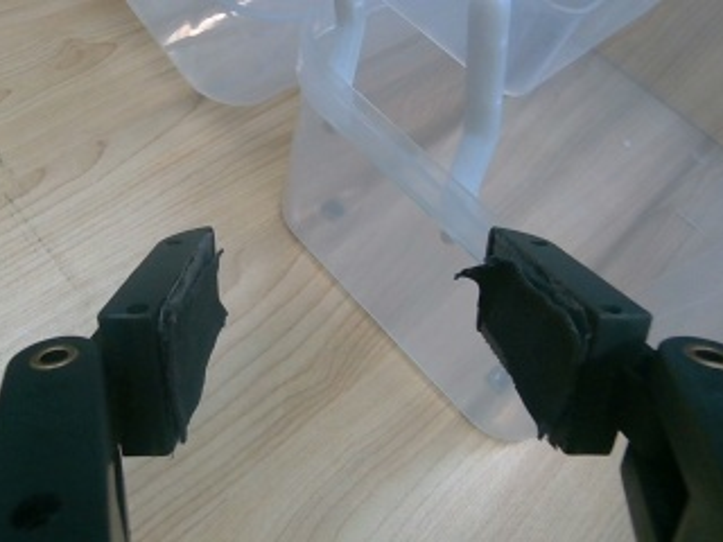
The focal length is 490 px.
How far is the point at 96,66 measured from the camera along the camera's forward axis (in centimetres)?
27.1

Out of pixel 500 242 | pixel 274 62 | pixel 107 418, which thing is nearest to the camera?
pixel 107 418

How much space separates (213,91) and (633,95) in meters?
0.310

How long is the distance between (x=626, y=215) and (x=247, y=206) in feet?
0.771

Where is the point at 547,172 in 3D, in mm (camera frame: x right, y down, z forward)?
(117, -62, 321)

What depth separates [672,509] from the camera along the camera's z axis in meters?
0.067

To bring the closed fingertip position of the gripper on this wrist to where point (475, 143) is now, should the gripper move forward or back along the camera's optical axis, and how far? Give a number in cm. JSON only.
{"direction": "forward", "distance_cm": 4.6}

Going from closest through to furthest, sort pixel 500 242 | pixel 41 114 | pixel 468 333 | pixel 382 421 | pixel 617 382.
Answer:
pixel 617 382 → pixel 500 242 → pixel 468 333 → pixel 382 421 → pixel 41 114

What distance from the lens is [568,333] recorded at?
0.271ft

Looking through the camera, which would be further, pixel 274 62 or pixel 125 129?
pixel 274 62

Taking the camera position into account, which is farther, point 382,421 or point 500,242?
point 382,421

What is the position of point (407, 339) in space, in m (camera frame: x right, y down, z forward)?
(0.021, 0.031, 0.227)

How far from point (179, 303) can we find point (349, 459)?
0.497 feet

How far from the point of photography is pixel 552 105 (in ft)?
1.164

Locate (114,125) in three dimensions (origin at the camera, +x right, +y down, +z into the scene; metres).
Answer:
(-0.135, -0.079, 0.255)

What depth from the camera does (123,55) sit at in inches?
10.99

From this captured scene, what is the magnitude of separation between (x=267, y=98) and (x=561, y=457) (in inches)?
9.71

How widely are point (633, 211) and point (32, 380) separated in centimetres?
34.4

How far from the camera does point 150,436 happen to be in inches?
3.03

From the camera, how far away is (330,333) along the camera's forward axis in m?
0.233

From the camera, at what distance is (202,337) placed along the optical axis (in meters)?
0.091

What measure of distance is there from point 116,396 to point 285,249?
0.176 metres

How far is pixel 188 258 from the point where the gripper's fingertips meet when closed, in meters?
0.033

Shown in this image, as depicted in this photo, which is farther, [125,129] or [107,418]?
[125,129]

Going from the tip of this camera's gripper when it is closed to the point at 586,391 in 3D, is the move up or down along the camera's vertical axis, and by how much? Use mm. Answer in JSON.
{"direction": "down", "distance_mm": 24}

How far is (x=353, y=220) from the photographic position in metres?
0.209

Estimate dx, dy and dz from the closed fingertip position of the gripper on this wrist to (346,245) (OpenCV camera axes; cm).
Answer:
(-0.2, -0.7, 11.5)
